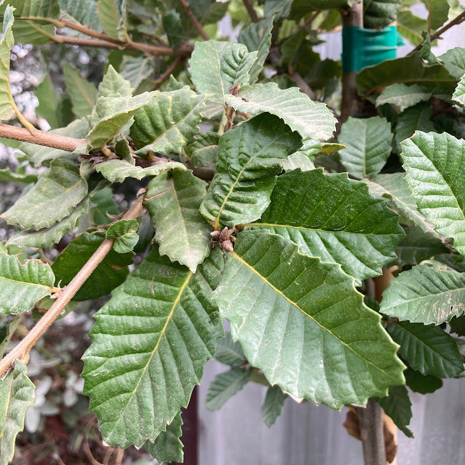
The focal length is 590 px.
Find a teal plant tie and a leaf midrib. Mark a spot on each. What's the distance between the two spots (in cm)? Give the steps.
Teal plant tie: at (367, 47), depth ≈ 34.3 cm
Leaf midrib: at (155, 347), depth ≈ 25.6 cm
Gap across the image ≈ 19.4 cm
Depth gap = 34.3 − 25.6 = 8.7 cm
Distance = √(gap across the image² + depth gap²) = √(19.4² + 8.7²) = 21.3 cm
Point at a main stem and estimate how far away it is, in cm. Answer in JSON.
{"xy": [350, 76], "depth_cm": 35.1}
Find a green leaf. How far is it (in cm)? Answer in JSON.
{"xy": [151, 347], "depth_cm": 25.5}
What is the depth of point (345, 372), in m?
0.23
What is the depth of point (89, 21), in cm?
36.8
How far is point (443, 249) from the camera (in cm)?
29.8
